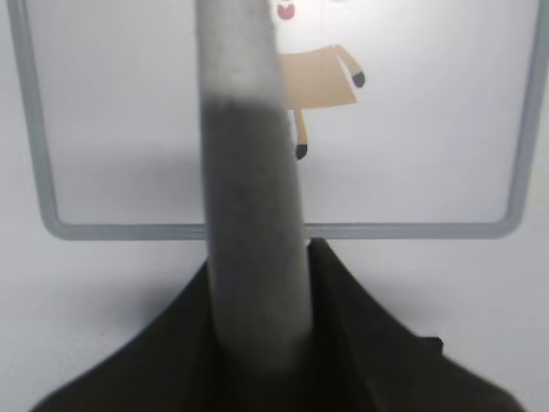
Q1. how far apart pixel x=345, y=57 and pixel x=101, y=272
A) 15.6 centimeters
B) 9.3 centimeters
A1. A

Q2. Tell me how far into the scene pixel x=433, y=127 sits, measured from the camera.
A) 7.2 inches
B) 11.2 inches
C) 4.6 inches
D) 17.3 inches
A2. A

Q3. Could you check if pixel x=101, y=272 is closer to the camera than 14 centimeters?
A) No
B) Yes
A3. A

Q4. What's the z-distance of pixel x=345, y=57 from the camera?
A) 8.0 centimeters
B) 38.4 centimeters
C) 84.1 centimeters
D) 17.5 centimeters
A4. D

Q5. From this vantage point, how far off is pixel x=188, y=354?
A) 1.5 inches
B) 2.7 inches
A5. B

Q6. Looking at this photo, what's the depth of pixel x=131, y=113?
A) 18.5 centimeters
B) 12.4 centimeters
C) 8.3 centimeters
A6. A

